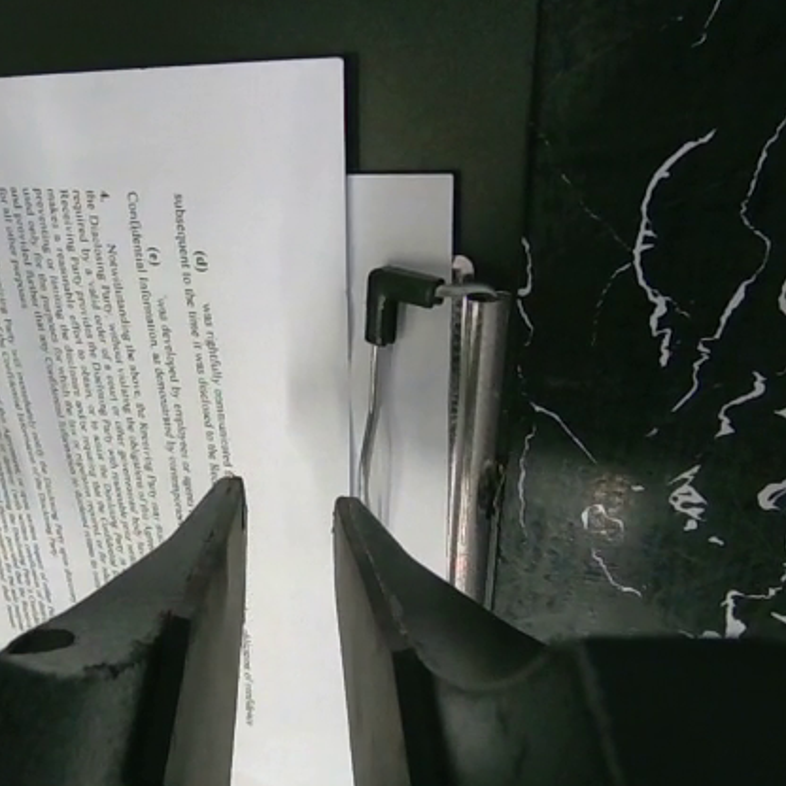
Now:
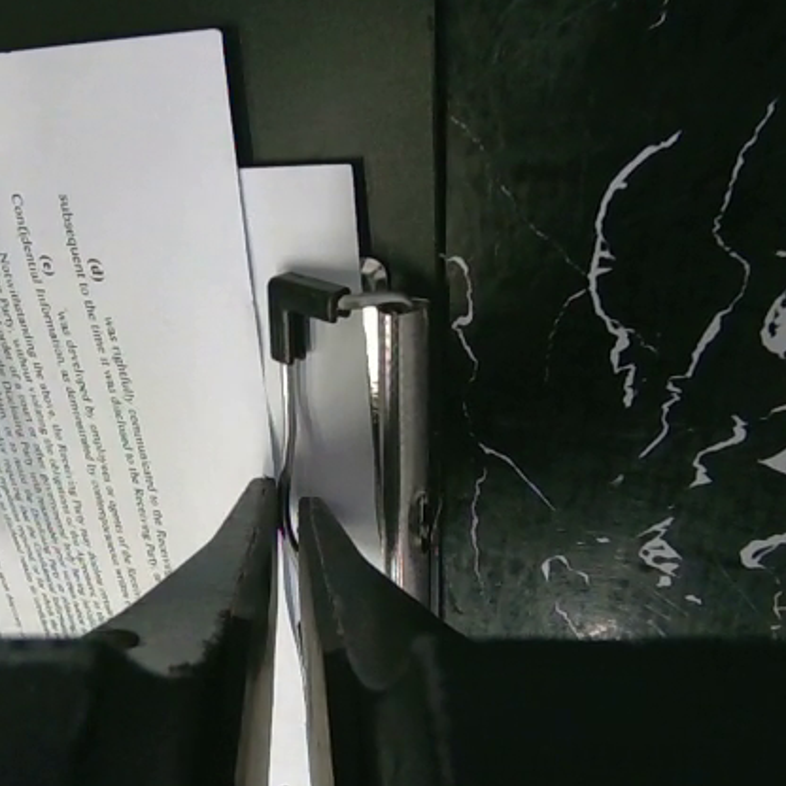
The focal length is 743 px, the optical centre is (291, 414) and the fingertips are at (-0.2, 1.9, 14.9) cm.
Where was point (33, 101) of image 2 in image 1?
[158, 112]
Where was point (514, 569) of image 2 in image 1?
[557, 518]
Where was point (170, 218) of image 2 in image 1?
[278, 217]
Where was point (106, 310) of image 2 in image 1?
[205, 298]
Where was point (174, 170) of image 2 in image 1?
[286, 176]
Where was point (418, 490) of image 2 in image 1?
[487, 460]
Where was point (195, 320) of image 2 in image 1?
[290, 307]
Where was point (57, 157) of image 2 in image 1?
[175, 161]
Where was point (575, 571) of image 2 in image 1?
[611, 518]
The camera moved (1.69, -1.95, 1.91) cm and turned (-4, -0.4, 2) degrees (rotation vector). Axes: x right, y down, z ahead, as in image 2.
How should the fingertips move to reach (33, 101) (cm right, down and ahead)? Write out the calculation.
Match in image 1: (158, 112)
Lens distortion: small
Corrected for the turn = (158, 112) rotated by (4, 0.4, -2) degrees = (148, 55)
Parallax in x = 148 - 33 = 115 px
Pixels from centre = 148 - 291 = -143 px
Depth = (focal length * move right - pixels from centre * move ahead) / parallax = (743 * 1.69 - (-143) * 1.91) / 115 = (1255.67 - (-273.13)) / 115 = 1528.8 / 115 = 13.3 cm
Right of the camera = (x - centre x) * depth / focal length = (33 - 291) * 13.3 / 743 = -4.6 cm
Down from the camera = (y - centre y) * depth / focal length = (101 - 414) * 13.3 / 743 = -5.6 cm
From the fingertips = (right, down, depth) - fingertips = (-4.6, -5.6, 13.3) - (-0.2, 1.9, 14.9) = (-4.4, -7.5, -1.6) cm
If I closed now, would that point be between the fingertips? no
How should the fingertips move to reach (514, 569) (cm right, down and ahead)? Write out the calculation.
Match in image 1: (557, 518)
Lens distortion: small
Corrected for the turn = (557, 518) rotated by (4, 0.4, -2) degrees = (564, 456)
Parallax in y = 456 - 569 = -113 px
Pixels from centre = 456 - 414 = 42 px
Depth = (focal length * move down - pixels from centre * move ahead) / parallax = (743 * (-1.95) - 42 * 1.91) / (-113) = (-1448.85 - 80.22) / (-113) = -1529.07 / (-113) = 13.5 cm
Right of the camera = (x - centre x) * depth / focal length = (514 - 291) * 13.5 / 743 = 4.1 cm
Down from the camera = (y - centre y) * depth / focal length = (569 - 414) * 13.5 / 743 = 2.8 cm
From the fingertips = (right, down, depth) - fingertips = (4.1, 2.8, 13.5) - (-0.2, 1.9, 14.9) = (4.3, 0.9, -1.4) cm
If I closed now, would that point be between the fingertips? maybe
